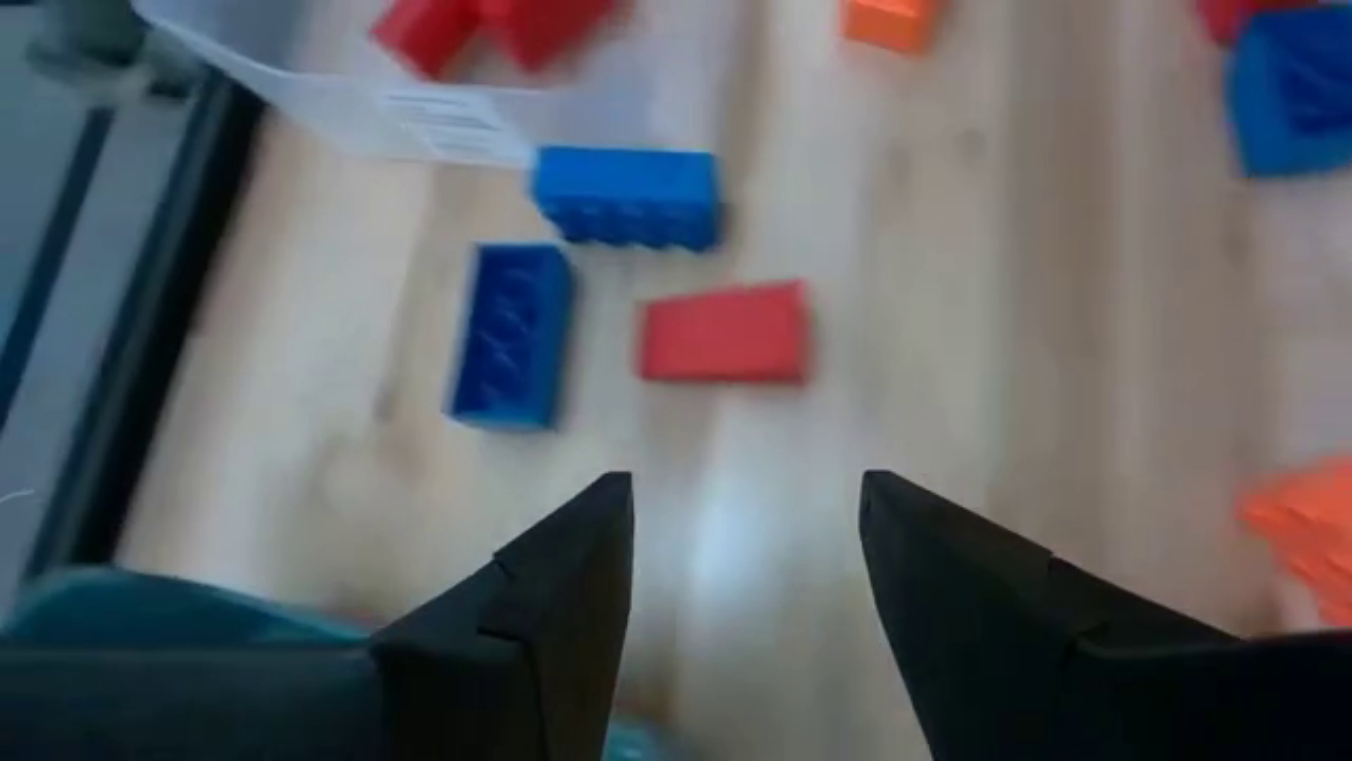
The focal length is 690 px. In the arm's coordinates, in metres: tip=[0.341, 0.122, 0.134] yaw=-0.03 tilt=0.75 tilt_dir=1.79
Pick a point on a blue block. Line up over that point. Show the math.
Blue block: at (617, 197)
Spot straight below the gripper: (801, 581)
Error right in the picture ≈ -0.050 m
Error up in the picture ≈ 0.123 m
Picture right, in the arm's axes = (cos(yaw), sin(yaw)) = (cos(-0.03), sin(-0.03)) = (1.000, -0.030)
Picture up, in the arm's axes = (-sin(yaw), cos(yaw)) = (0.030, 1.000)
Move = error right × picture right + error up × picture up = -0.050 × (1.000, -0.030) + 0.123 × (0.030, 1.000) = (-0.046, 0.124) m
Goal = tip + move = (0.341, 0.122) + (-0.046, 0.124) = (0.295, 0.246) m
Length of the move = √((-0.046)² + 0.124²) = 0.132 m
Already lined up (within 0.02 m)? 0.132 ≥ 0.02, so no
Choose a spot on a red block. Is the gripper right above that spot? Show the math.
Red block: at (721, 335)
Spot straight below the gripper: (801, 581)
Error right in the picture ≈ -0.019 m
Error up in the picture ≈ 0.078 m
Picture right, in the arm's axes = (cos(yaw), sin(yaw)) = (cos(-0.03), sin(-0.03)) = (1.000, -0.030)
Picture up, in the arm's axes = (-sin(yaw), cos(yaw)) = (0.030, 1.000)
Move = error right × picture right + error up × picture up = -0.019 × (1.000, -0.030) + 0.078 × (0.030, 1.000) = (-0.017, 0.079) m
Goal = tip + move = (0.341, 0.122) + (-0.017, 0.079) = (0.324, 0.201) m
Length of the move = √((-0.017)² + 0.079²) = 0.081 m
Lined up (within 0.02 m)? 0.081 ≥ 0.02, so no
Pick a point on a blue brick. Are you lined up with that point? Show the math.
Blue brick: at (1293, 49)
Spot straight below the gripper: (801, 581)
Error right in the picture ≈ 0.168 m
Error up in the picture ≈ 0.157 m
Picture right, in the arm's axes = (cos(yaw), sin(yaw)) = (cos(-0.03), sin(-0.03)) = (1.000, -0.030)
Picture up, in the arm's axes = (-sin(yaw), cos(yaw)) = (0.030, 1.000)
Move = error right × picture right + error up × picture up = 0.168 × (1.000, -0.030) + 0.157 × (0.030, 1.000) = (0.173, 0.152) m
Goal = tip + move = (0.341, 0.122) + (0.173, 0.152) = (0.514, 0.274) m
Length of the move = √(0.173² + 0.152²) = 0.230 m
Lined up (within 0.02 m)? 0.230 ≥ 0.02, so no
